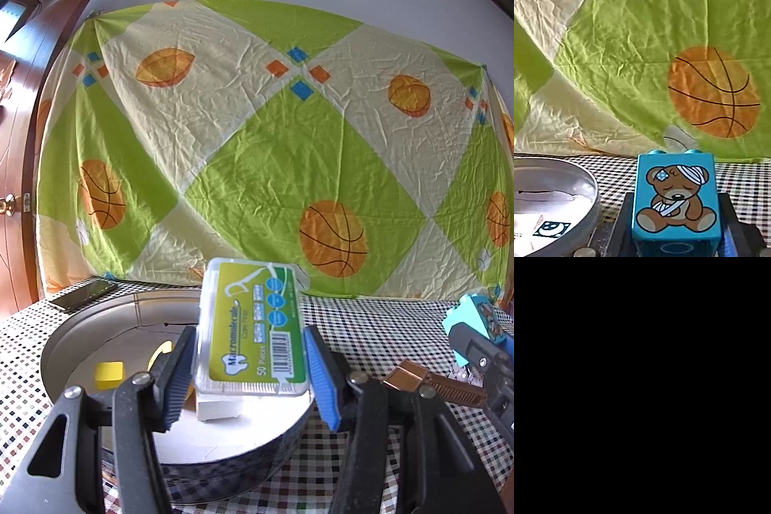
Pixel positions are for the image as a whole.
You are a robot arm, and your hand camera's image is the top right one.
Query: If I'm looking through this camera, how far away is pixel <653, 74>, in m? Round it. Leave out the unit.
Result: 0.48
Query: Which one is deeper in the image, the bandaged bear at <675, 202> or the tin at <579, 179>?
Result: tin
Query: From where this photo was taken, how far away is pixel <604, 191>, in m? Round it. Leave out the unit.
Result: 0.43
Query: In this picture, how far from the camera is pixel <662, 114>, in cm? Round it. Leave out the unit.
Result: 51
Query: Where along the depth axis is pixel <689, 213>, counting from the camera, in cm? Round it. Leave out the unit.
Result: 10
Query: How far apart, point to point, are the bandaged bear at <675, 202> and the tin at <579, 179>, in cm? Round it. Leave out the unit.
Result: 28
